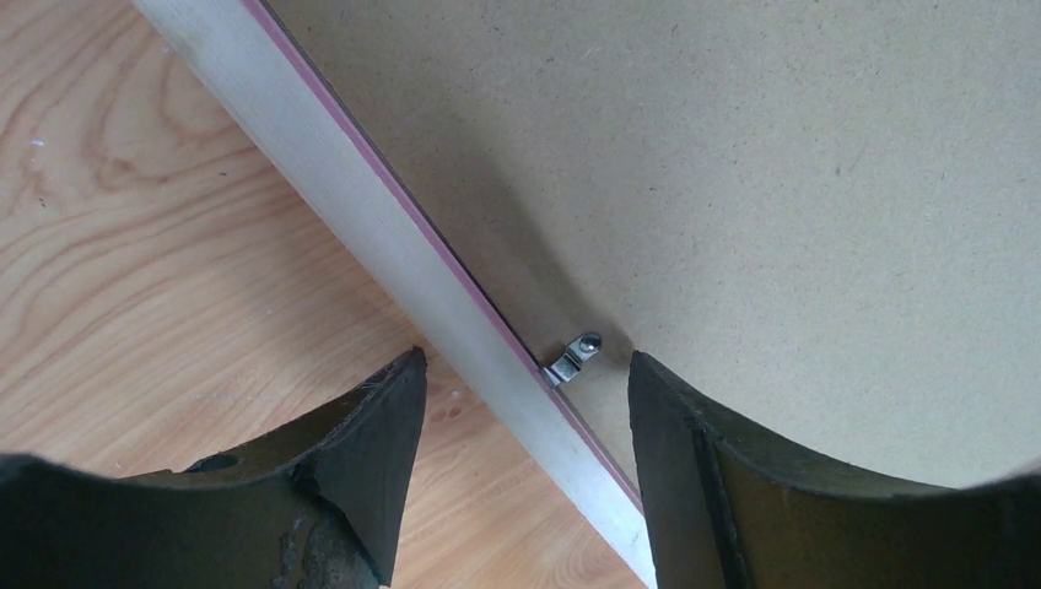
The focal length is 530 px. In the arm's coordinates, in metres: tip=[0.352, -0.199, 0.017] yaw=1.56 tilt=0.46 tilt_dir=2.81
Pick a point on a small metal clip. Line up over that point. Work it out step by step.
Small metal clip: pixel (561, 371)
Spot straight below the gripper: (525, 361)
Offset right in the picture: about 0.009 m
Offset up in the picture: about -0.002 m
Picture right, in the arm's axes = (cos(yaw), sin(yaw)) = (cos(1.56), sin(1.56)) = (0.011, 1.000)
Picture up, in the arm's axes = (-sin(yaw), cos(yaw)) = (-1.000, 0.011)
Move = offset right * picture right + offset up * picture up = 0.009 * (0.011, 1.000) + (-0.002) * (-1.000, 0.011) = (0.002, 0.009) m
New position = tip + move = (0.352, -0.199) + (0.002, 0.009) = (0.354, -0.190) m
Distance to move = sqrt(0.002^2 + 0.009^2) = 0.009 m
Already lined up (within 0.02 m)? 0.009 < 0.02, so yes
